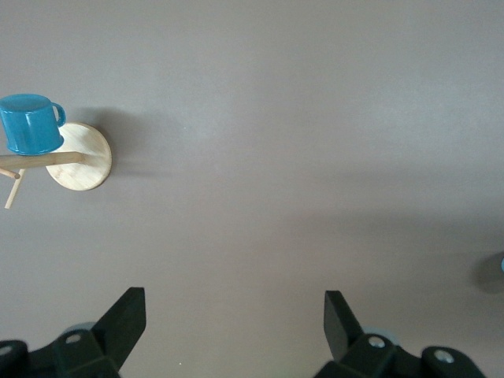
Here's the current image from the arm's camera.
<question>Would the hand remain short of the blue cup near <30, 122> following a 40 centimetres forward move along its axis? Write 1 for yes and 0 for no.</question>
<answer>0</answer>
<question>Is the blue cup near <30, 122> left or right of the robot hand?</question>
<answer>left</answer>
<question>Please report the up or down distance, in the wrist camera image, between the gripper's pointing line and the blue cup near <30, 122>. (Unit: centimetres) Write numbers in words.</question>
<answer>up by fourteen centimetres</answer>
